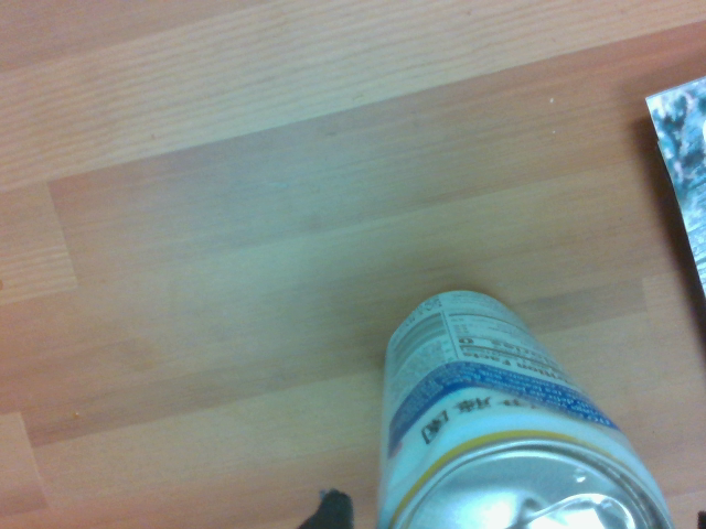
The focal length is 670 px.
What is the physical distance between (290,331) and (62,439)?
103mm

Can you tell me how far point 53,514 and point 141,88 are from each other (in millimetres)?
176

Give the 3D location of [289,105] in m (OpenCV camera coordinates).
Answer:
(-0.024, -0.062, 0.256)

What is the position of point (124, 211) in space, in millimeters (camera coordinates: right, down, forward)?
(-89, -22, 263)

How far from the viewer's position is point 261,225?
261mm

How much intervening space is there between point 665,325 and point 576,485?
156mm

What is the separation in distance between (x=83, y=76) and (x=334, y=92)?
0.097 metres

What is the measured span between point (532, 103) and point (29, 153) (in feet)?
0.635

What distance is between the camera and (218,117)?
258mm

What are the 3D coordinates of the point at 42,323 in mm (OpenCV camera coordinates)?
(-123, 23, 268)

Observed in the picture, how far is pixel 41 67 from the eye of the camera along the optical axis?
0.259 metres

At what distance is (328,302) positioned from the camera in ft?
0.860

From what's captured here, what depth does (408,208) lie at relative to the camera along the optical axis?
0.844 ft

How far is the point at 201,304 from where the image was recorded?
26.5cm

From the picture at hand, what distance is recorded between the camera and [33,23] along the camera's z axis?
0.844 ft

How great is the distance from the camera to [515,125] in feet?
0.828

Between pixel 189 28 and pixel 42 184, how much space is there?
0.083 meters

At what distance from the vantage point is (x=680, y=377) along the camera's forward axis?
0.258 meters
